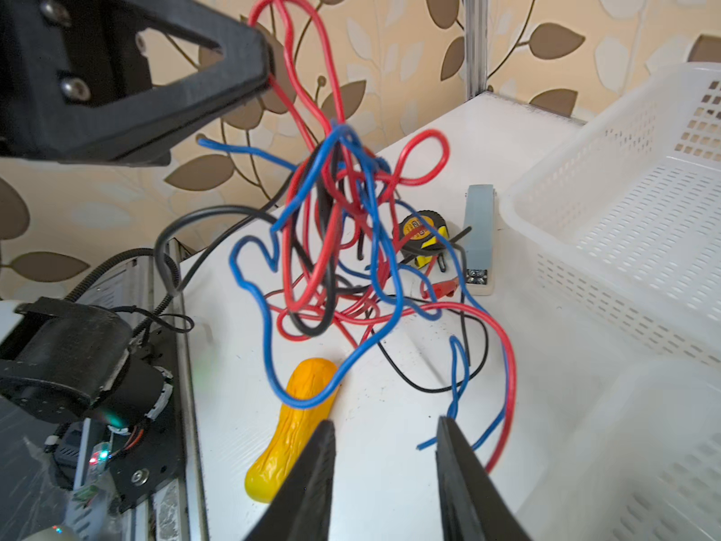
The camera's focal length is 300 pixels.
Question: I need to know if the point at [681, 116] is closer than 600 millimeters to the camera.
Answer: Yep

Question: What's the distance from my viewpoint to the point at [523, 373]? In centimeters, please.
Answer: 28 centimeters

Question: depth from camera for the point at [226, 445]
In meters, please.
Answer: 0.33 meters

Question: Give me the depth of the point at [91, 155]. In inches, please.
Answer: 5 inches

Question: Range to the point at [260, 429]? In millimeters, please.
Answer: 331 millimeters

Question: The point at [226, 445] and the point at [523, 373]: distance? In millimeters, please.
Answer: 309 millimeters

